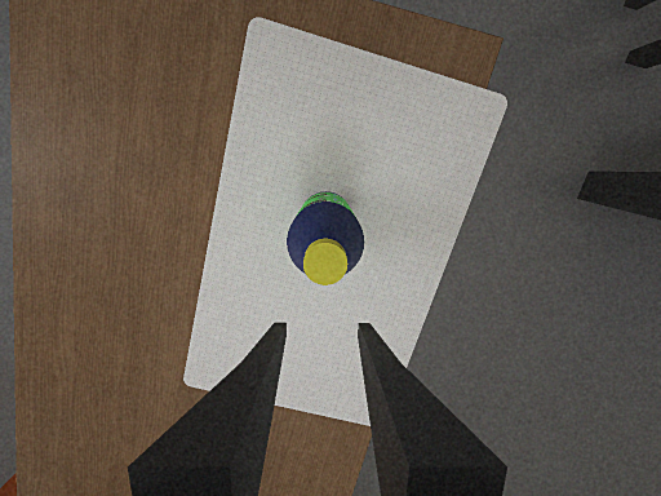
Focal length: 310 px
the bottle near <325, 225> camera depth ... 238 mm
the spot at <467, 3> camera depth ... 1164 mm
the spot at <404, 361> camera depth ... 460 mm
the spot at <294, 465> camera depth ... 510 mm
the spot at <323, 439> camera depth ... 498 mm
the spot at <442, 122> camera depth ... 377 mm
